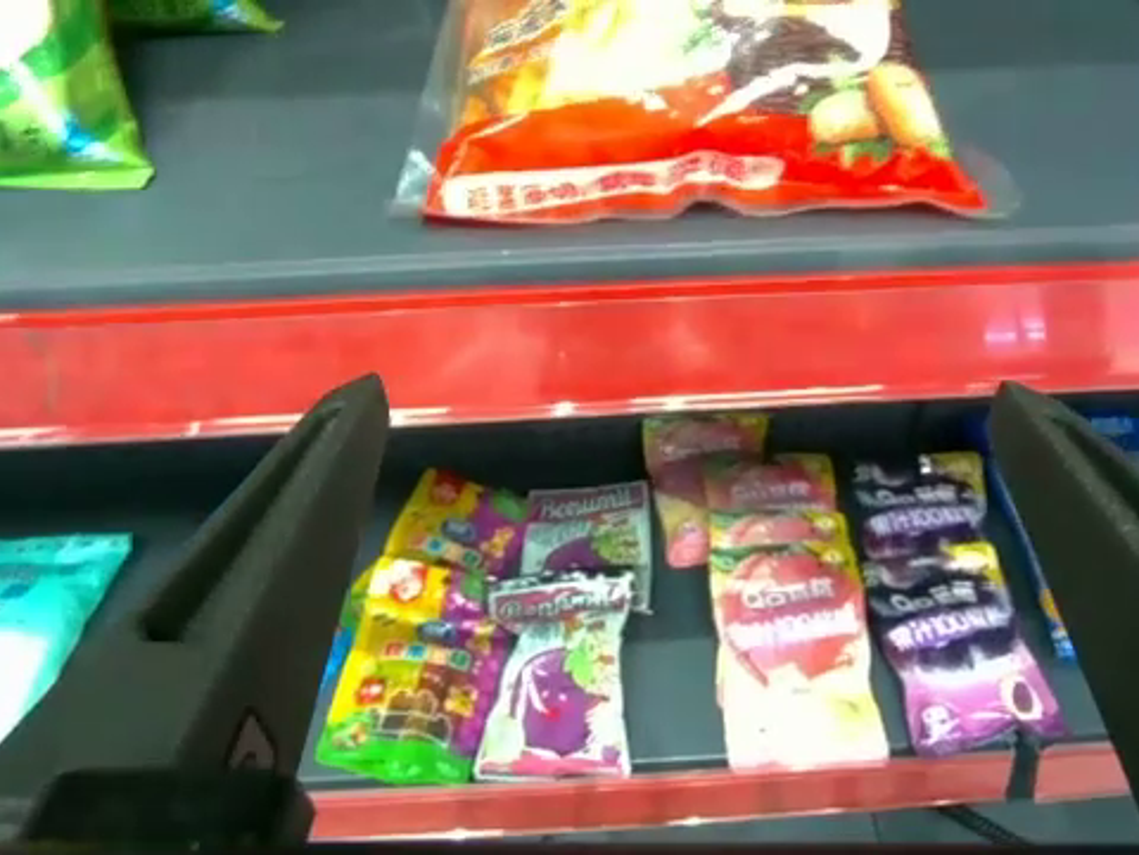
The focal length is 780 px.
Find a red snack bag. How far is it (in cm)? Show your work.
Position in the image: (644, 108)
Edges: (449, 111), (936, 111)
Apparent span = 936 - 449 = 487 px
Actual span ≈ 15.3 cm
Depth = focal length × actual span / apparent span = 780 × 15.3 / 487 = 24.5 cm
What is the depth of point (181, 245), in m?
0.25
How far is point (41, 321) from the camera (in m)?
0.23
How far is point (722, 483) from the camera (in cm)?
67.8
